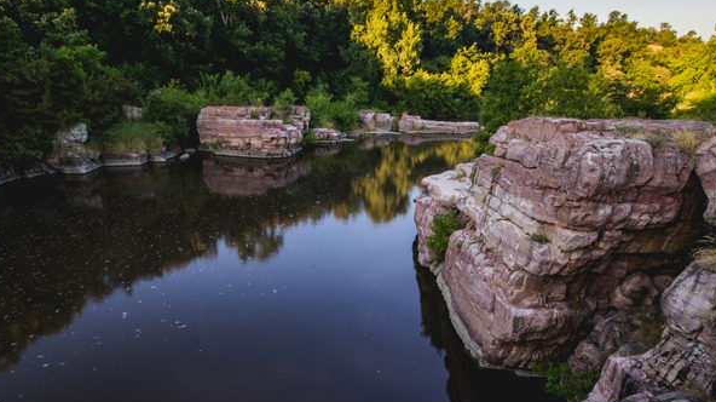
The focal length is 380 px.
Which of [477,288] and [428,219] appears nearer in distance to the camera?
[477,288]

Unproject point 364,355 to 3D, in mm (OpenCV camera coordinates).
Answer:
(147, 3951, 9836)

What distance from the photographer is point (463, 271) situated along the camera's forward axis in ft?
34.0

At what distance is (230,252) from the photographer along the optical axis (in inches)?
589

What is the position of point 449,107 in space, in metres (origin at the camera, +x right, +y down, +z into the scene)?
(14.64, -15.27, 61.27)

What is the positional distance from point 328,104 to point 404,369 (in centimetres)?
4079

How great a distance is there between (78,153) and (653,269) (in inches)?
1206

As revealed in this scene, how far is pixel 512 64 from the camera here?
628 inches

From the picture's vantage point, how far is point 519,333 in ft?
27.2

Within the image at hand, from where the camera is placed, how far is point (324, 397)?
836 centimetres

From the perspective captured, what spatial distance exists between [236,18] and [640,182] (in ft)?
179

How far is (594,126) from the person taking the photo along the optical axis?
8.26m

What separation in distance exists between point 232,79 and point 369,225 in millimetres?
30947

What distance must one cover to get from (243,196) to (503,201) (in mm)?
16215

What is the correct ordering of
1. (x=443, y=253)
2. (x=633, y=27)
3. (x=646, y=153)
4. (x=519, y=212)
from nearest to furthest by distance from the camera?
(x=646, y=153) → (x=519, y=212) → (x=443, y=253) → (x=633, y=27)

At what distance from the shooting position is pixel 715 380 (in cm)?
503

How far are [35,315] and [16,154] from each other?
663 inches

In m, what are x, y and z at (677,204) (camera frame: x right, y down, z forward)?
(6.03, 0.04, 7.41)

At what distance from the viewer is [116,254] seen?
547 inches

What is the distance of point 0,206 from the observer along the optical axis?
17.9m

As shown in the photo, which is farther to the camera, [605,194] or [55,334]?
[55,334]

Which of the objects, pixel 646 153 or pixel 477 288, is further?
pixel 477 288

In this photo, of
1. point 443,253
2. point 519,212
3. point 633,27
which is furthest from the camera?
point 633,27
